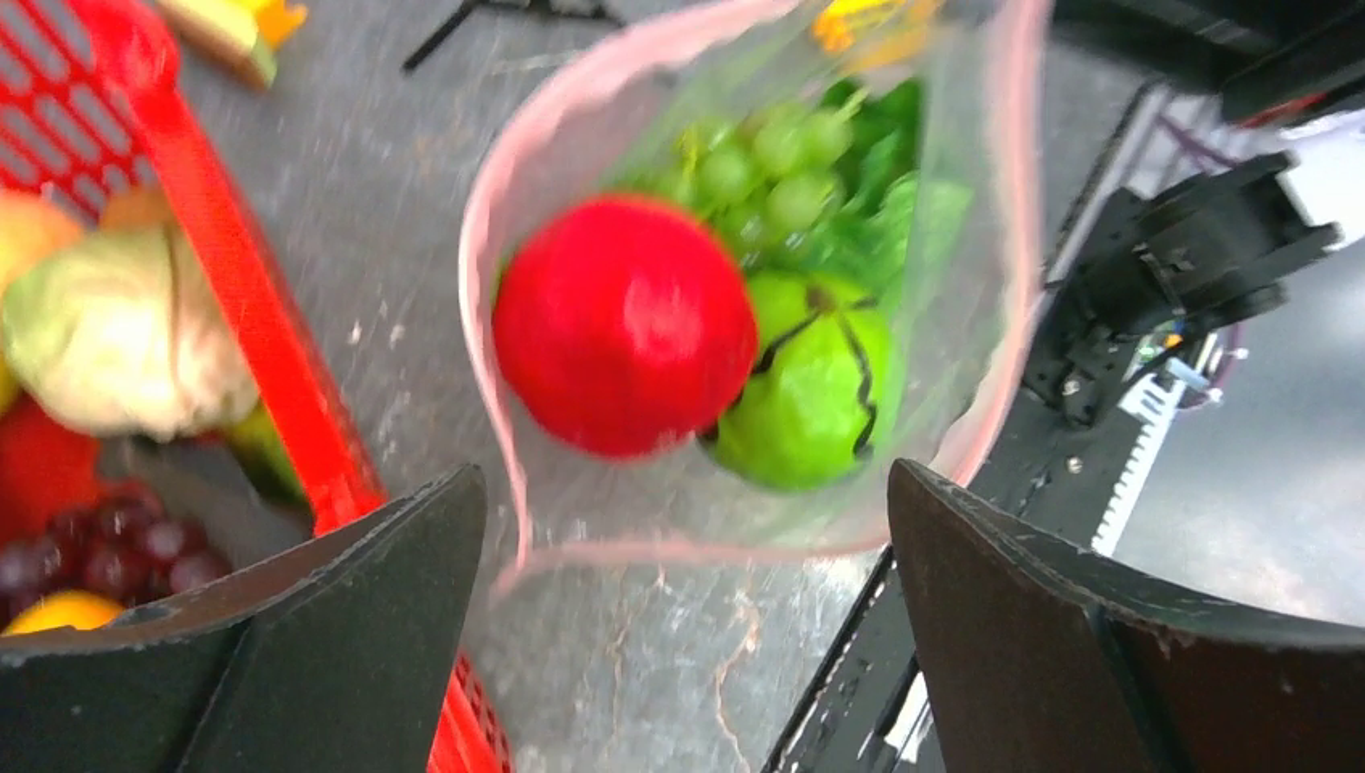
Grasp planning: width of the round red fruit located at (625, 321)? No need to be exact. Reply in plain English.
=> Probably around 69 millimeters.
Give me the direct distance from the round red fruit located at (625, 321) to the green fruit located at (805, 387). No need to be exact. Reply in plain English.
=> Just about 69 millimeters.
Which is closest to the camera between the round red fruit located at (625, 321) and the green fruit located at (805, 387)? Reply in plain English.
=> the round red fruit
